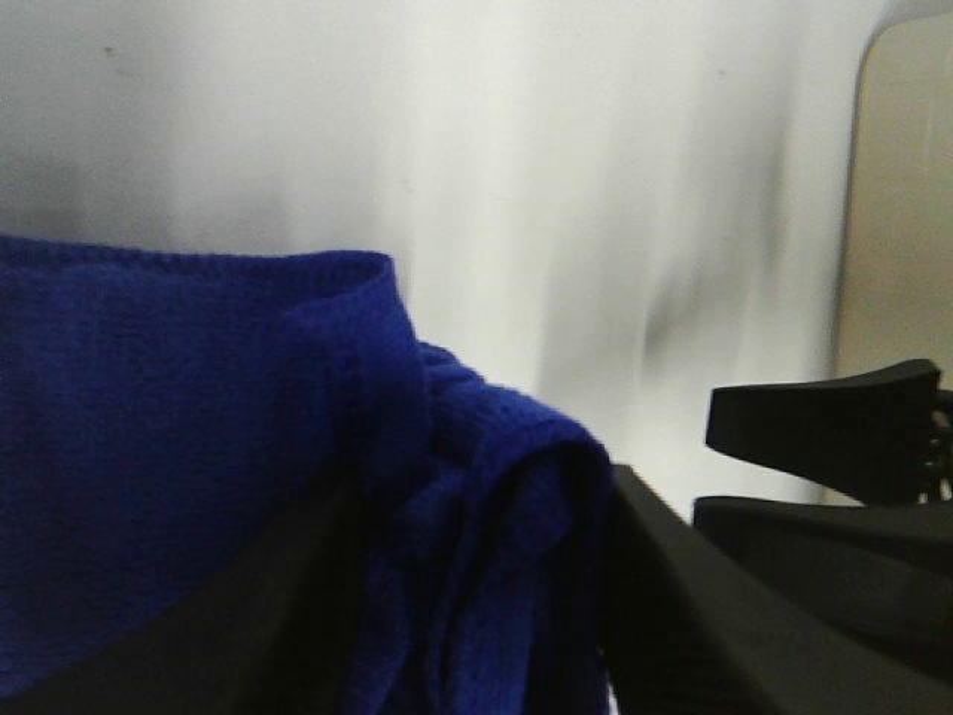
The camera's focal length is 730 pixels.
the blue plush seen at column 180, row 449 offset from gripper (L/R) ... left by 46 millimetres
